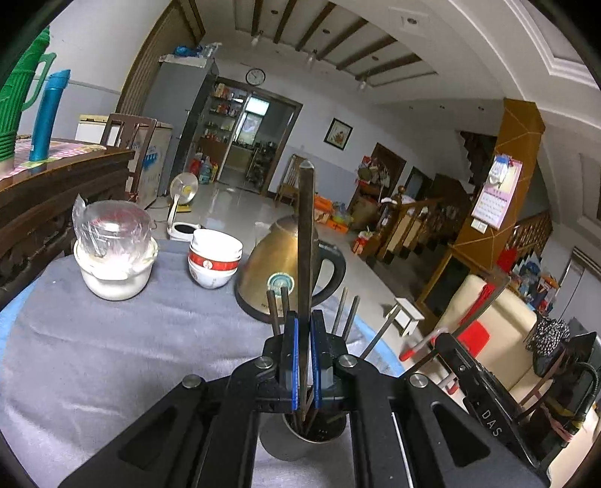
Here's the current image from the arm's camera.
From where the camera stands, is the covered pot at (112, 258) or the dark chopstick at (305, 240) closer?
The dark chopstick

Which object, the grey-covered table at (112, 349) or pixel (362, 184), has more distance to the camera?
Pixel (362, 184)

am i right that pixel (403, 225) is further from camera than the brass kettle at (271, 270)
Yes

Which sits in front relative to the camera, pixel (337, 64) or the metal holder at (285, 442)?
The metal holder at (285, 442)

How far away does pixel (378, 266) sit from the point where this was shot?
~2994 mm

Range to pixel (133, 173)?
~1070 mm

